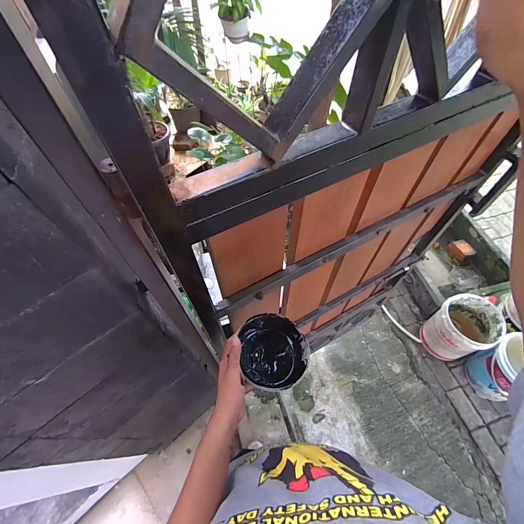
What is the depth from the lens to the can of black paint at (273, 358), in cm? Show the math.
Opposite edges: (273, 313), (273, 392)
Actual span across the line of sight ≈ 15.5 cm
Span in pixels = 392 - 313 = 79 px
Focal length ≈ 280 px
Distance = focal length · actual span / span in pixels = 280 · 15.5 / 79 = 54.9 cm
